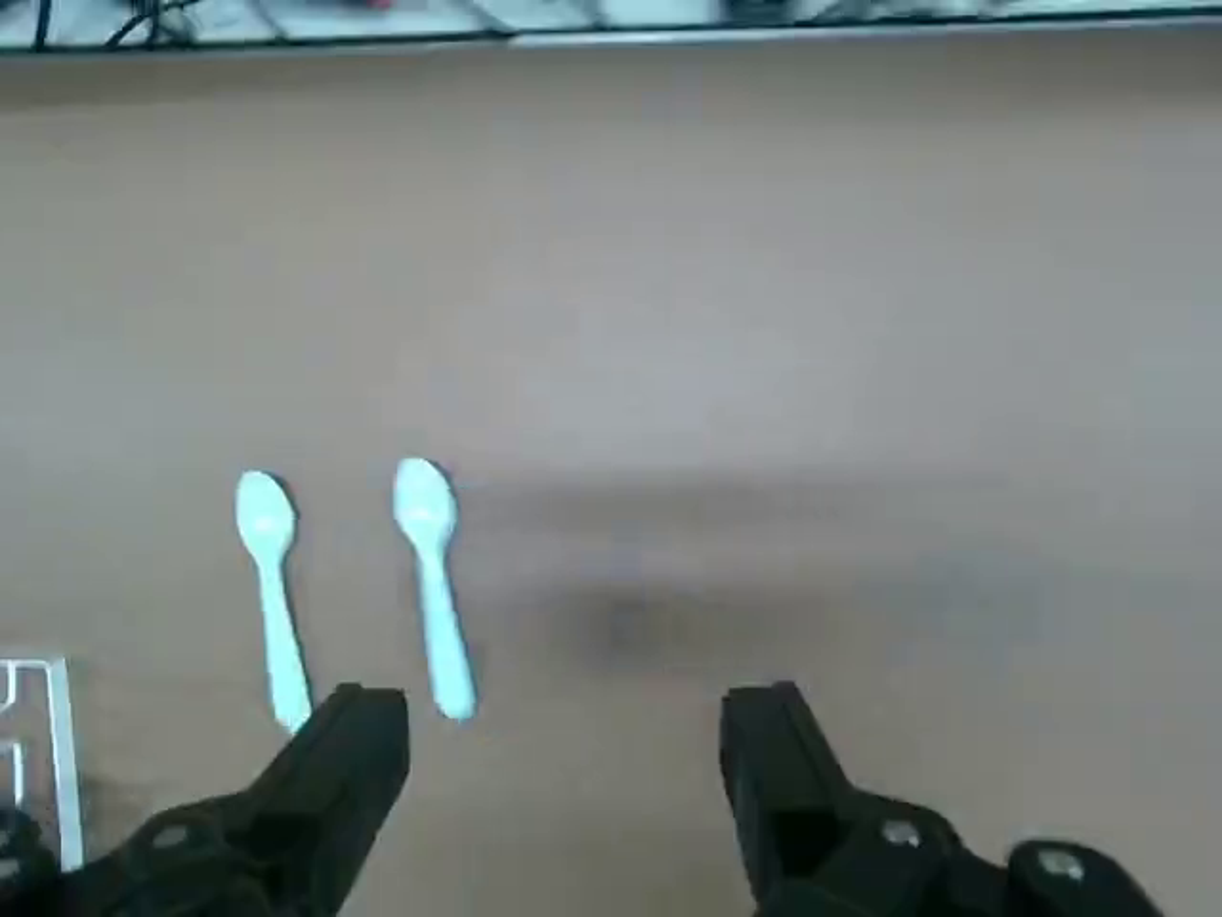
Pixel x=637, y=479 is 0 centimeters above the table.
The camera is 44 centimeters above the table.
